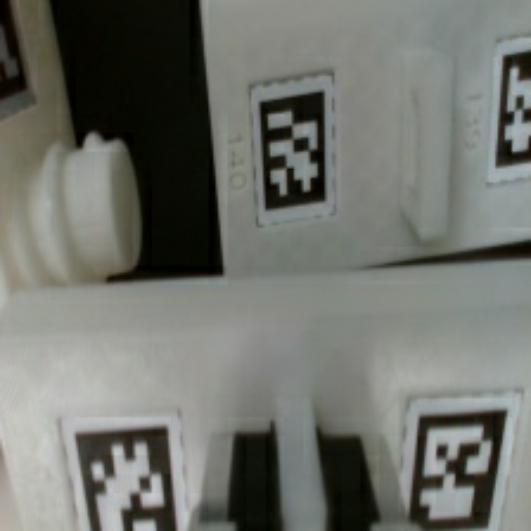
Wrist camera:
If the tag @ (290, 143) had been mistakenly moved to exactly where the handle is, which way would it need to go back in the image, left or right?
=> left
If this image were mirrored left-to-right, would the handle then be to the left or right of the tag @ (290, 143)?
=> left
Looking at this photo directly, which side of the picture is the round knob on, right or left?
=> left
